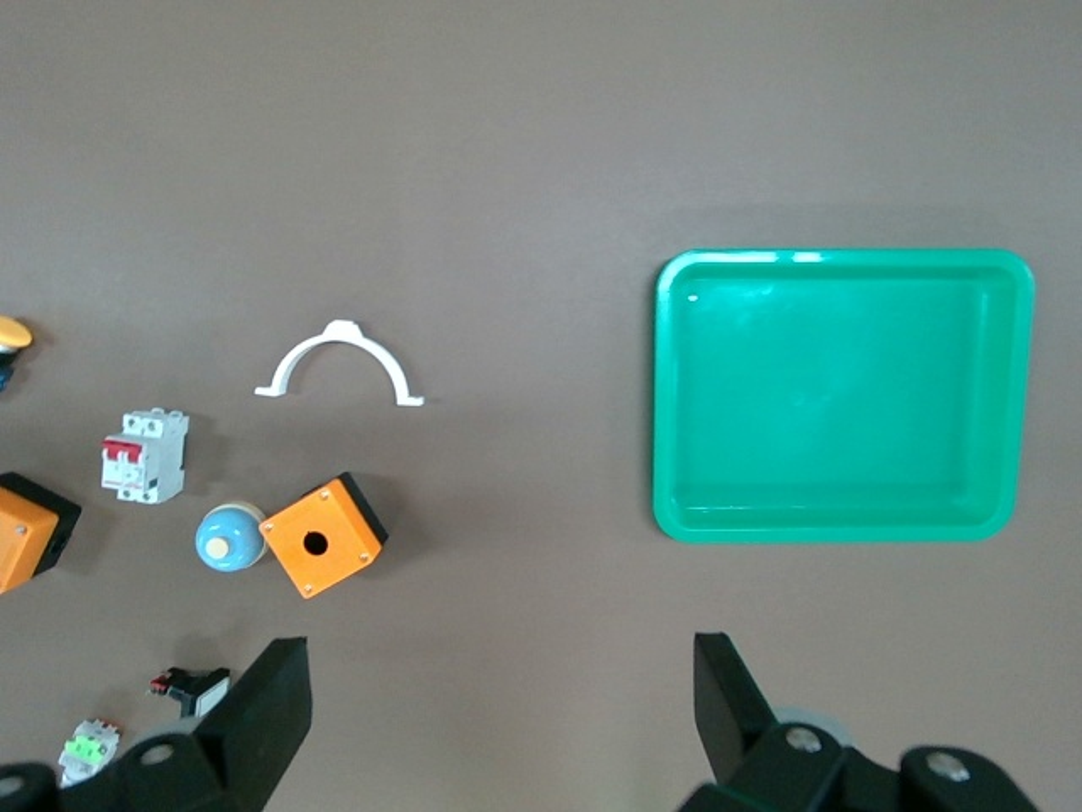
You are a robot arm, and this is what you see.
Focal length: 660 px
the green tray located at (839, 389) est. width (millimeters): 329
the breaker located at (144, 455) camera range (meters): 0.553
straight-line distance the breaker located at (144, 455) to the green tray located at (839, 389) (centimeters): 62.0
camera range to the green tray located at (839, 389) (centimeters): 60.7
